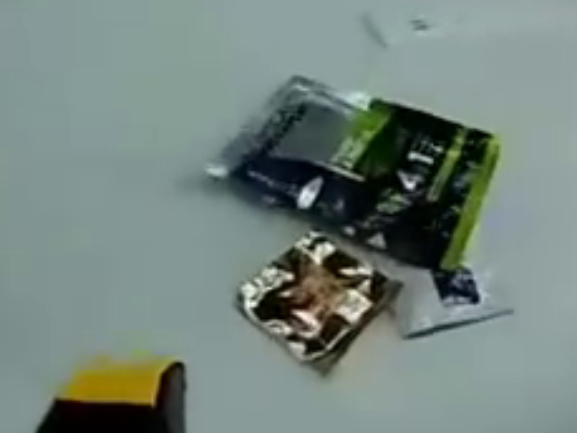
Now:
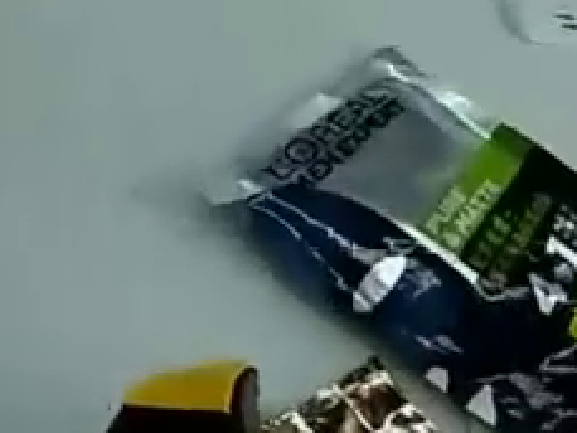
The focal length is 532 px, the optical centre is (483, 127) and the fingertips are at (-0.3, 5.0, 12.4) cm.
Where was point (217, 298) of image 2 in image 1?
[225, 221]
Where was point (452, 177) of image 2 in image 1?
[345, 133]
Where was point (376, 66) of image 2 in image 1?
[291, 88]
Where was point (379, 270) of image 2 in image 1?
[308, 186]
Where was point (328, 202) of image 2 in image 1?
[273, 163]
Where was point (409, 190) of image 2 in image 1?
[319, 145]
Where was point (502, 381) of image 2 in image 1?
[388, 228]
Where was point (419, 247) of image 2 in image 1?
[328, 172]
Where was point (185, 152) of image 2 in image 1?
[191, 159]
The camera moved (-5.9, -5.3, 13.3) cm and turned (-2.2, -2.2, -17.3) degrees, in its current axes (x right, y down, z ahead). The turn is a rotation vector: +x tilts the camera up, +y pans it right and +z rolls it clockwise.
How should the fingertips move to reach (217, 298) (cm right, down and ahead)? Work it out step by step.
Same point in image 1: (225, 221)
Lens distortion: too large to triangulate
Depth by eye ≈ 13.8 cm
Right of the camera ≈ -7.9 cm
Down from the camera ≈ 5.1 cm
From the fingertips = (right, down, depth) − fingertips = (-7.9, 5.1, 13.8) − (-0.3, 5.0, 12.4) = (-7.6, 0.1, 1.4) cm
Between the fingers? no
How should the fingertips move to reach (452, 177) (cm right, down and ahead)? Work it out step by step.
Same point in image 1: (345, 133)
Lens distortion: small
Corrected for the turn = (345, 133) rotated by (2.2, 2.2, 17.3) degrees = (374, 75)
Parallax in y = 75 − 177 = -102 px
Pixels from centre = 75 − 127 = -52 px
Depth = (focal length × move down − pixels from centre × move ahead) ÷ parallax = (532 × (-5.3) − (-52) × 13.3) ÷ (-102) = (-2819.6 − (-691.6)) ÷ (-102) = -2128 ÷ (-102) = 20.9 cm
Right of the camera = (x − centre x) × depth ÷ focal length = (452 − 483) × 20.9 ÷ 532 = -1.2 cm
Down from the camera = (y − centre y) × depth ÷ focal length = (177 − 127) × 20.9 ÷ 532 = 2.0 cm
From the fingertips = (right, down, depth) − fingertips = (-1.2, 2.0, 20.9) − (-0.3, 5.0, 12.4) = (-0.9, -3.0, 8.5) cm
Between the fingers? no
